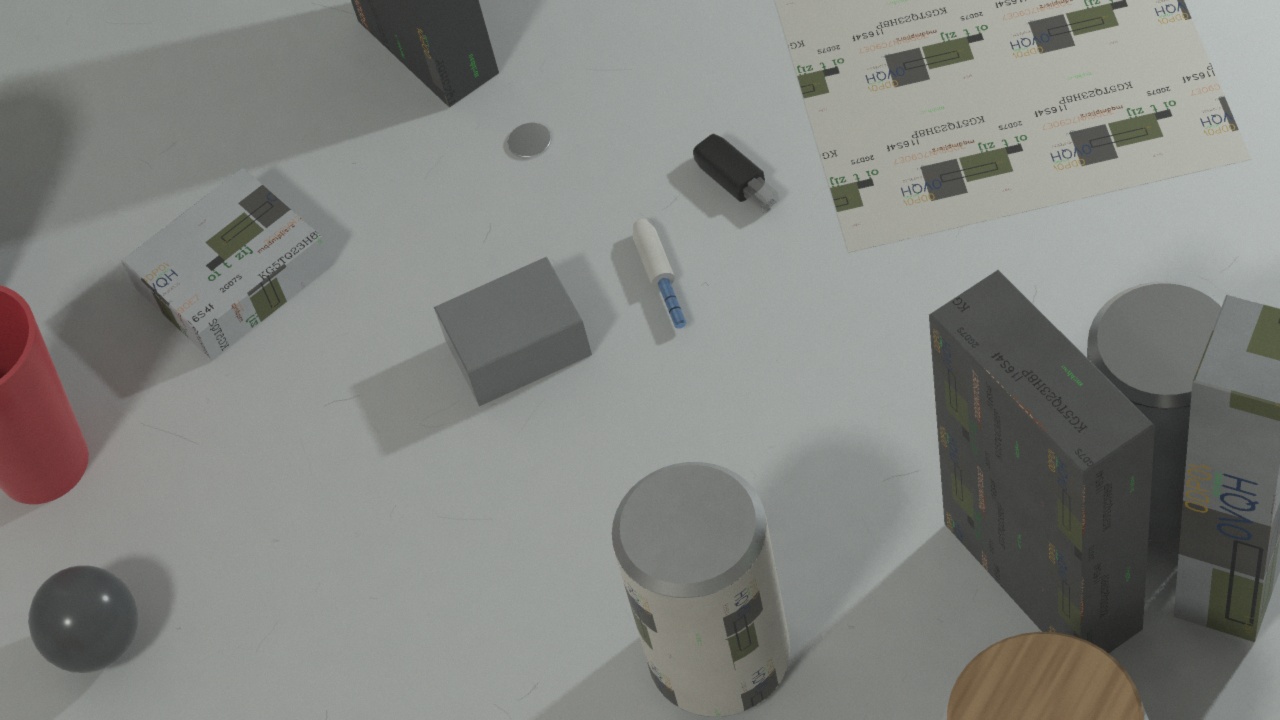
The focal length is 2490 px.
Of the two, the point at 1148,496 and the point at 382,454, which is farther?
the point at 382,454

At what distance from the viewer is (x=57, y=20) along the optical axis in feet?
4.73

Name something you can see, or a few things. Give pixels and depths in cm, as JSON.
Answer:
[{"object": "coin", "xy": [529, 140], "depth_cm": 133.9}]

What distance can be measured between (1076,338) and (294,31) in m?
0.48

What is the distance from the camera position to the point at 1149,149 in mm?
1281

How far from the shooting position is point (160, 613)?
120.7 centimetres

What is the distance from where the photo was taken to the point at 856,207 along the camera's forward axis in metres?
1.29

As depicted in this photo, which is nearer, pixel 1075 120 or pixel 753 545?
pixel 753 545

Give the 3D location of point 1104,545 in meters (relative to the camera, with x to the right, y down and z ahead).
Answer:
(0.194, 0.077, 1.040)

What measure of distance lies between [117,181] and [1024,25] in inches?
19.68

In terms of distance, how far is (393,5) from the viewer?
1.33 meters

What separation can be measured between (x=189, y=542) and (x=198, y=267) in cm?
15.1

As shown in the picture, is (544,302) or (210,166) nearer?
(544,302)

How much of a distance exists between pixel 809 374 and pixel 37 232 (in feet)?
1.43

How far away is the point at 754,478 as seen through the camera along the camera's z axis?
1.20 m

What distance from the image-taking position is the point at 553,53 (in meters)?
1.37

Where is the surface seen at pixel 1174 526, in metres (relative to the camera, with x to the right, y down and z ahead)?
(0.244, 0.076, 1.139)

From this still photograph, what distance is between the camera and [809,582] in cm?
116.8
